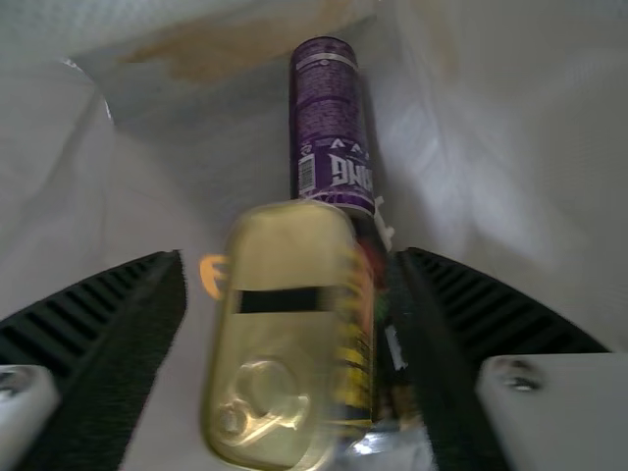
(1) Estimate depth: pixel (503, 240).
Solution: 9.8 inches.
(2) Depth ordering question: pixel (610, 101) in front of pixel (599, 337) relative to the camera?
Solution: Nope.
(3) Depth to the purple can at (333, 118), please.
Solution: 10.0 inches.
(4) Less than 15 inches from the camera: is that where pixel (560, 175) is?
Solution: Yep.
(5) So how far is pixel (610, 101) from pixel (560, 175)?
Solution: 2.2 inches.
